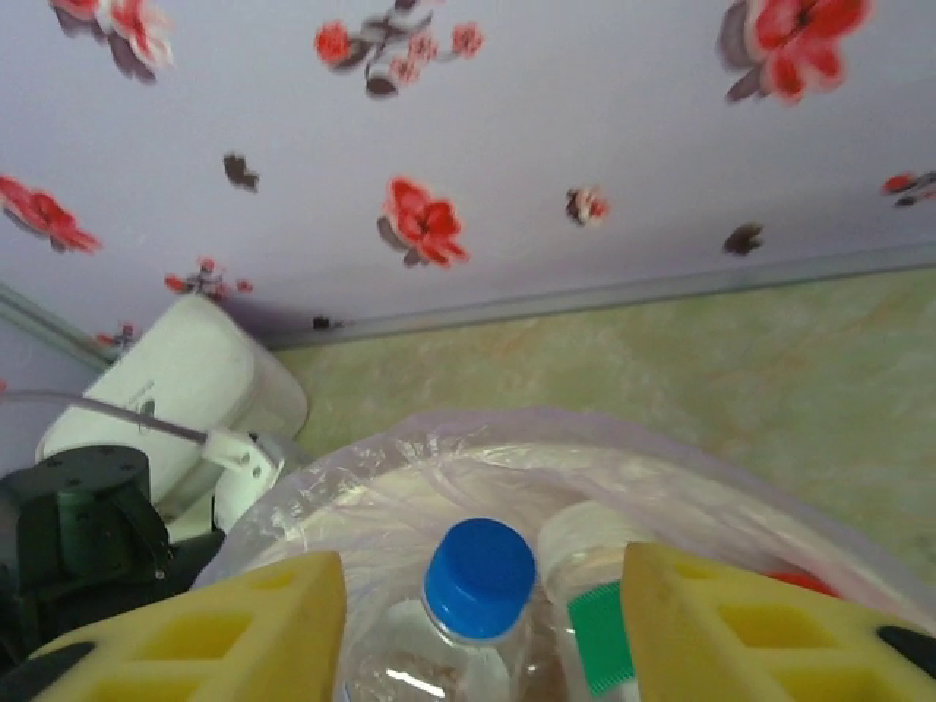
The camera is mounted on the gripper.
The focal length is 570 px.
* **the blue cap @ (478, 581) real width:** 2.9 cm
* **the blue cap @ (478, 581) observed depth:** 15.7 cm
